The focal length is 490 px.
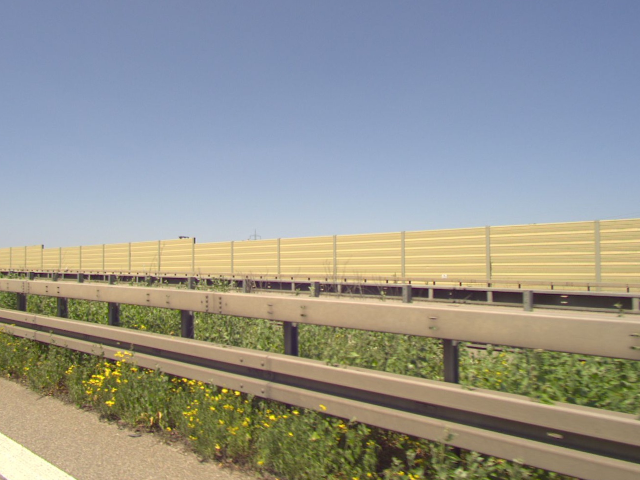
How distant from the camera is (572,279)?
980 inches

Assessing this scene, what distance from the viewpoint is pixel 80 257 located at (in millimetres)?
53283

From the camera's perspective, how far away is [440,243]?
94.6 feet

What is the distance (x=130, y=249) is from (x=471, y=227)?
33774 mm

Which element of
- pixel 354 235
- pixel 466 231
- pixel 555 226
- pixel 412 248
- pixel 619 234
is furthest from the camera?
pixel 354 235

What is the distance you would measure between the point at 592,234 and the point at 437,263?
25.5 ft

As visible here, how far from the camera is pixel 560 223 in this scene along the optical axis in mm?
25314

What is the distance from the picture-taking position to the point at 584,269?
2464 cm

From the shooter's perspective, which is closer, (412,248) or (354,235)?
(412,248)

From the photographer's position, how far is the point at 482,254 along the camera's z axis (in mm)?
27431

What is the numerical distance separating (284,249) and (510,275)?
51.3ft

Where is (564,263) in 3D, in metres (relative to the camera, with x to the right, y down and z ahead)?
(11.90, 1.13, 25.13)

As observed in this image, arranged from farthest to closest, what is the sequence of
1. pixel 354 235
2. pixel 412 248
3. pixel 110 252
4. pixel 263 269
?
pixel 110 252
pixel 263 269
pixel 354 235
pixel 412 248

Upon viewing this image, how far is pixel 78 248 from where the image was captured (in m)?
53.7

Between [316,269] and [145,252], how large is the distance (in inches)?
815

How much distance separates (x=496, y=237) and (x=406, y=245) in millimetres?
5160

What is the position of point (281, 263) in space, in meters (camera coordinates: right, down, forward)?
(-2.87, 1.72, 35.73)

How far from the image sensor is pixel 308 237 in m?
34.3

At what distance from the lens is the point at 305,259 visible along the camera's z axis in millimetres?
34562

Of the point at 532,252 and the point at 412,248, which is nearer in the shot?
the point at 532,252

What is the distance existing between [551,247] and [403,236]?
8.03 m

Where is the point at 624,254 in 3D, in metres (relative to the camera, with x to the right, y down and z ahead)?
(13.87, 0.68, 23.76)

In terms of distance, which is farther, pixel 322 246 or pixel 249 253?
pixel 249 253
